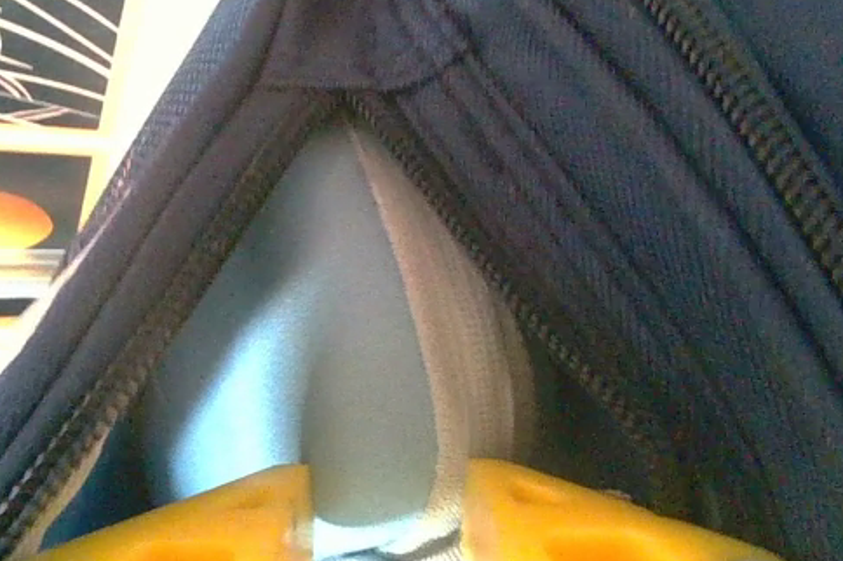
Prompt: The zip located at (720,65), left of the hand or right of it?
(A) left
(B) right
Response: B

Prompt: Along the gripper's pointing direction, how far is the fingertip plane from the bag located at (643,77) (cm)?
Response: 0.6 centimeters

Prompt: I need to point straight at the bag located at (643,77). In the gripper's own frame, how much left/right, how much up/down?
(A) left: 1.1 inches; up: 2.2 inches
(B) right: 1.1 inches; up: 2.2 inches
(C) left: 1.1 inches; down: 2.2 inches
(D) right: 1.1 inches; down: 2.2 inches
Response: B

